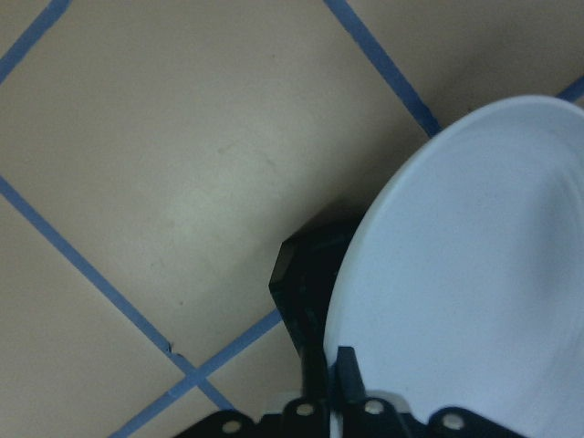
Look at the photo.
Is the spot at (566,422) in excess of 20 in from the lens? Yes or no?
no
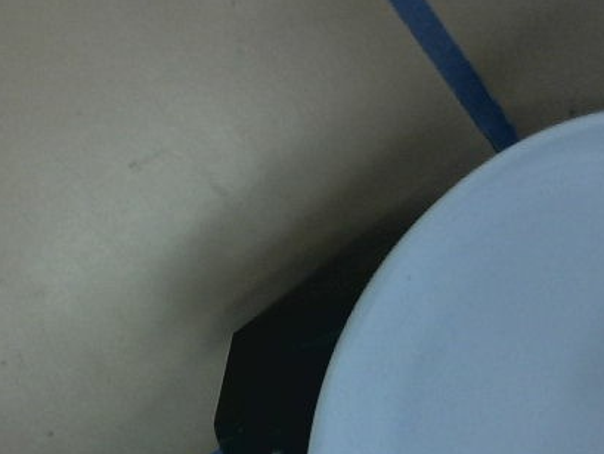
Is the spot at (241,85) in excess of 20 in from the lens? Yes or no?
no
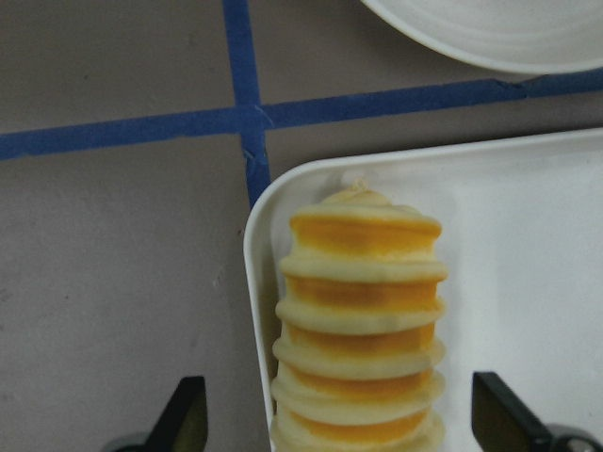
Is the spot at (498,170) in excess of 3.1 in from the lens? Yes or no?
yes
